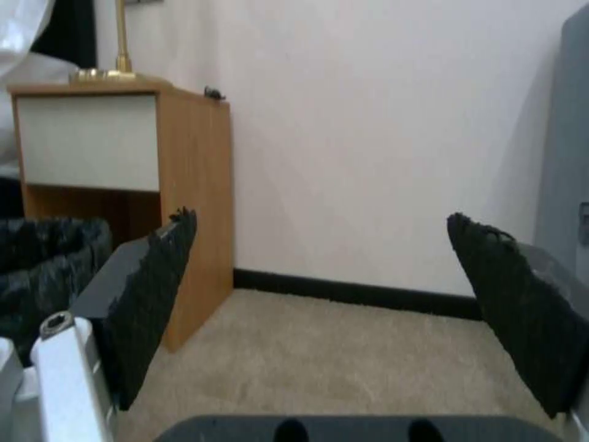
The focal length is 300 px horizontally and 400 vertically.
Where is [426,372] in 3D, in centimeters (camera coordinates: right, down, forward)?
(27.4, 23.5, 62.3)

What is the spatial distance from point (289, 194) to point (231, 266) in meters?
0.251

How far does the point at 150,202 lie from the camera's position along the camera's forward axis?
3.265 ft

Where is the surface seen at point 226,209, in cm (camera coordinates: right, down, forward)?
(-20.8, -3.1, 89.7)

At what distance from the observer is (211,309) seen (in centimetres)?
82.4

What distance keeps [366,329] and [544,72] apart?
62.8 centimetres

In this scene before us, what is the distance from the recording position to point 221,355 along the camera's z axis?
66.8cm

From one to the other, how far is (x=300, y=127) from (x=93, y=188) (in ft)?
1.748

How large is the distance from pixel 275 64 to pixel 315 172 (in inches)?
10.35

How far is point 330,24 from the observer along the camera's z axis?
2.662 feet

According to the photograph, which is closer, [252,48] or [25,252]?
[25,252]

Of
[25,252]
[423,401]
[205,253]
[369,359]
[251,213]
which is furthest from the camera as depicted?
[251,213]

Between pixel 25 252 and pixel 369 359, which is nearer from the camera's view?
pixel 25 252

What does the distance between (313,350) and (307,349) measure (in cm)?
1.6

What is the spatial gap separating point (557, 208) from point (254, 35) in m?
0.814

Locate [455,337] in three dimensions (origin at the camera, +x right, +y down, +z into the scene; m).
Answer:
(0.395, 0.213, 0.732)

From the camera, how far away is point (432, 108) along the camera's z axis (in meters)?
0.773

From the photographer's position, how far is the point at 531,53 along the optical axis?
0.701m

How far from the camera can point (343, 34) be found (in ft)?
2.647

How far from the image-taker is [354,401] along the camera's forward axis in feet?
1.805

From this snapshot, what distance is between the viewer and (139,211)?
1014mm

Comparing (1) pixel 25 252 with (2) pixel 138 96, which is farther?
(2) pixel 138 96

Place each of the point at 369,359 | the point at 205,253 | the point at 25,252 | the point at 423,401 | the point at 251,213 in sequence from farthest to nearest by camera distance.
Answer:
1. the point at 251,213
2. the point at 205,253
3. the point at 369,359
4. the point at 423,401
5. the point at 25,252
